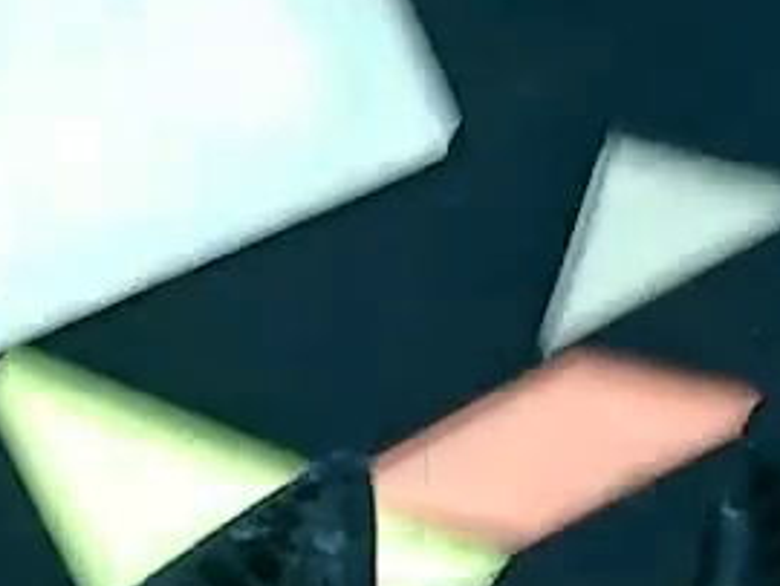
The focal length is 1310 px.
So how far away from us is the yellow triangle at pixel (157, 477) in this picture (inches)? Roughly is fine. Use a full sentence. Along the camera's viewing axis, the yellow triangle at pixel (157, 477) is 9 in out.
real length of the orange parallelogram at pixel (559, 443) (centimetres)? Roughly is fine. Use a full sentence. A ruler laid along the orange parallelogram at pixel (559, 443) would read about 6 cm.
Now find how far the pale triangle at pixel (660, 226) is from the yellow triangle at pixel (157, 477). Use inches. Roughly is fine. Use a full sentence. As the crow flies, the yellow triangle at pixel (157, 477) to the pale triangle at pixel (660, 226) is 4 in.
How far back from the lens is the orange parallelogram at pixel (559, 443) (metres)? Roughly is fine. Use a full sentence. From the viewpoint of this photo, the orange parallelogram at pixel (559, 443) is 0.24 m away.
